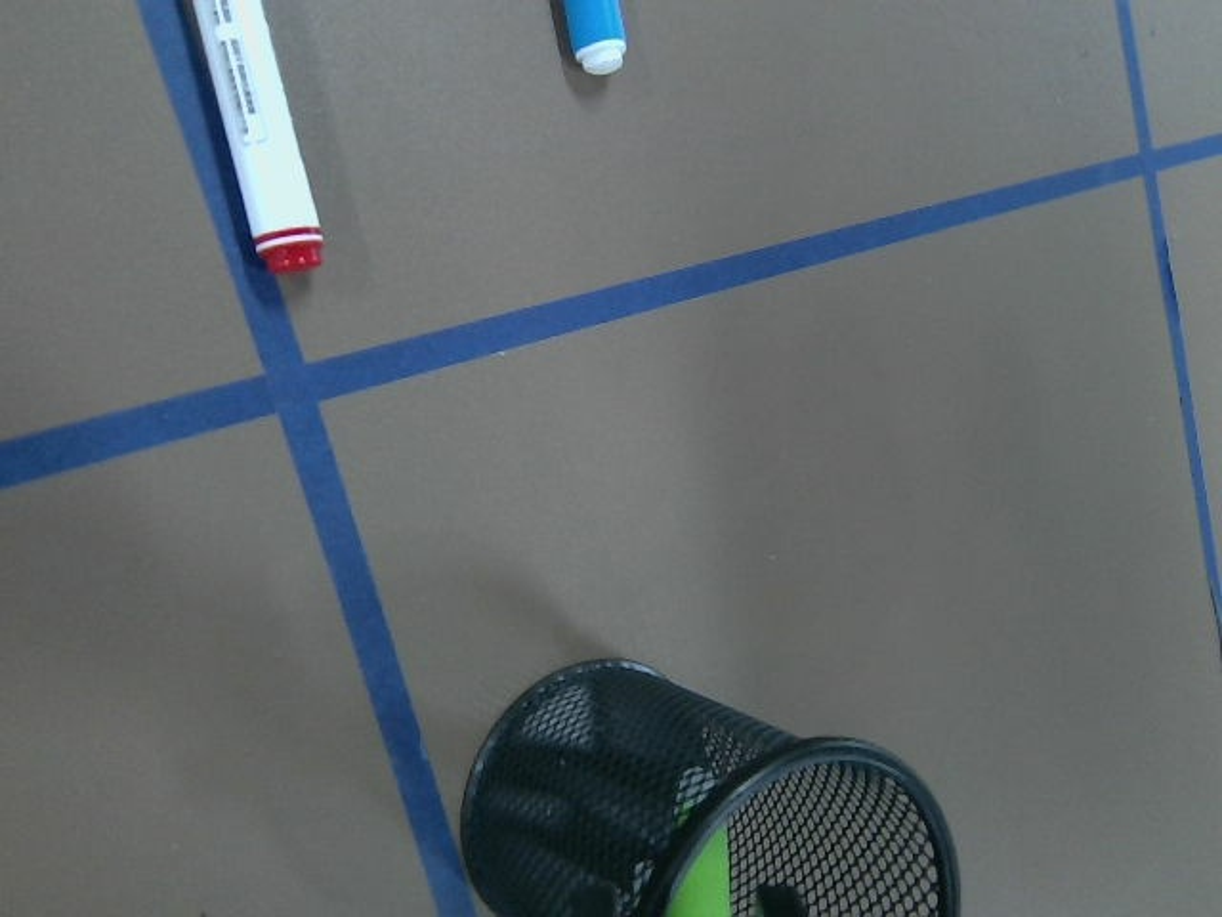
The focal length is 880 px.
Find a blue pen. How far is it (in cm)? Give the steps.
Location: (600, 52)
Edge pixels: (570, 40), (623, 30)
Size in the image = √((623 - 570)² + (40 - 30)²) = 54 px
True size ≈ 1.5 cm
Depth = focal length · true size / size in the image = 880 · 1.5 / 54 = 24.4 cm
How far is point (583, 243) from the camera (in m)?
0.26
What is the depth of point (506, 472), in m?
0.25
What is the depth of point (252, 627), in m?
0.22
